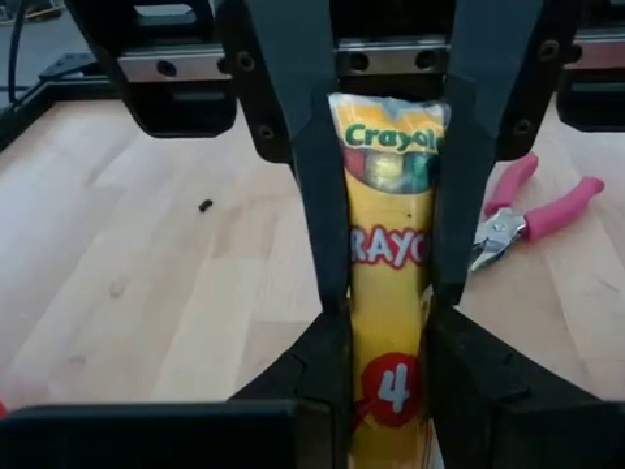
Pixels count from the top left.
How far does the camera sit from the yellow Crayola crayon pack? Tell me briefly. -> Estimated at 8.2 centimetres.
